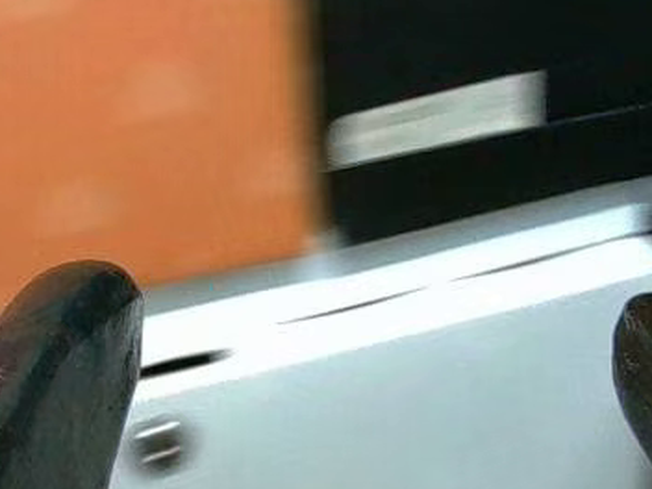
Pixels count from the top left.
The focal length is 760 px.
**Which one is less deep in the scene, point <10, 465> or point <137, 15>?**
point <10, 465>

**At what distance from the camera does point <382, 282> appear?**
approximately 30.9 cm

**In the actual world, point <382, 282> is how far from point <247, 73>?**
approximately 10.5 cm

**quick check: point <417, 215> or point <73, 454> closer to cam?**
point <73, 454>

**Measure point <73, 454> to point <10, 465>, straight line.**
approximately 1.3 cm

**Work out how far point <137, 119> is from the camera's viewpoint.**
approximately 25.0 cm

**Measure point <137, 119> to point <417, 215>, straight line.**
approximately 11.1 cm

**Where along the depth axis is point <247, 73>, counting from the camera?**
approximately 25.2 cm

